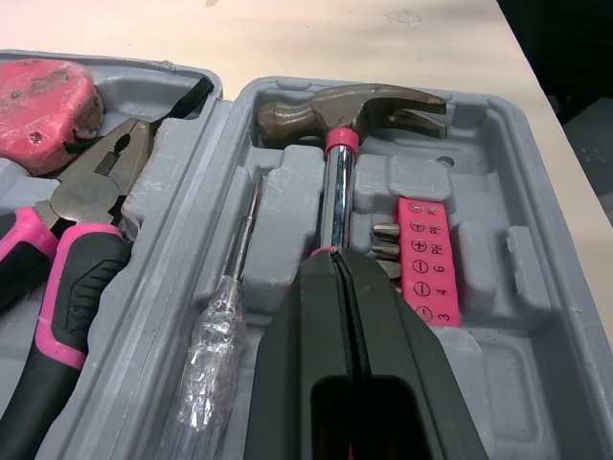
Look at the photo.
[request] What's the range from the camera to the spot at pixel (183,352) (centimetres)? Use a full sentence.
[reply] The camera's distance to the spot at pixel (183,352) comes out to 9.9 centimeters.
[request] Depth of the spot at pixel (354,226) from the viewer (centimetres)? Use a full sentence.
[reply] The z-distance from the camera to the spot at pixel (354,226) is 12.3 centimeters.
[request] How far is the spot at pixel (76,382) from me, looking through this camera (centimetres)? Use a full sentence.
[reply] The image puts the spot at pixel (76,382) at a depth of 9.4 centimeters.
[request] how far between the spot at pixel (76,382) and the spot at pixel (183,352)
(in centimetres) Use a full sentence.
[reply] The segment joining the spot at pixel (76,382) and the spot at pixel (183,352) has a length of 2.6 centimeters.
